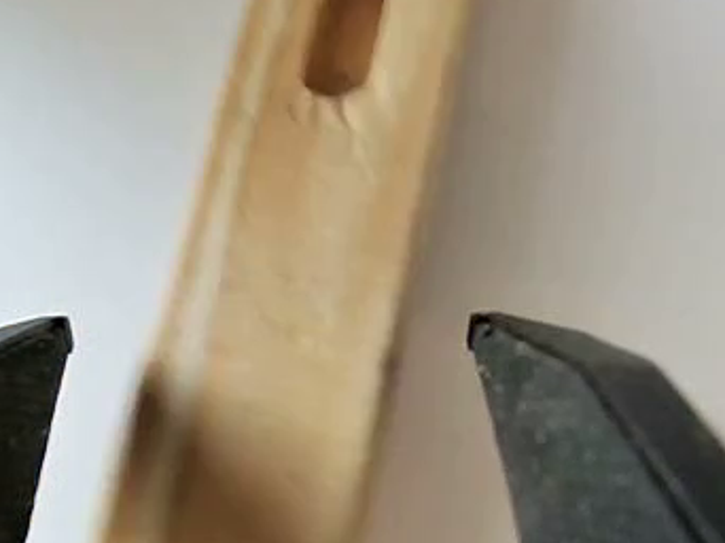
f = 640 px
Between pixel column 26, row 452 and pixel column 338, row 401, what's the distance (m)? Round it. They're about 0.04 m apart.
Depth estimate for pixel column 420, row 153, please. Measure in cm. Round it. Close to 11 cm.
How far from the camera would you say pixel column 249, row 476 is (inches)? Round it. 4 in.
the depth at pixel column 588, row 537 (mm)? 69 mm.
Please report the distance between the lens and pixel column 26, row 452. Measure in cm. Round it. The camera is 8 cm from pixel column 26, row 452.
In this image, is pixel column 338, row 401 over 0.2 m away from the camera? No
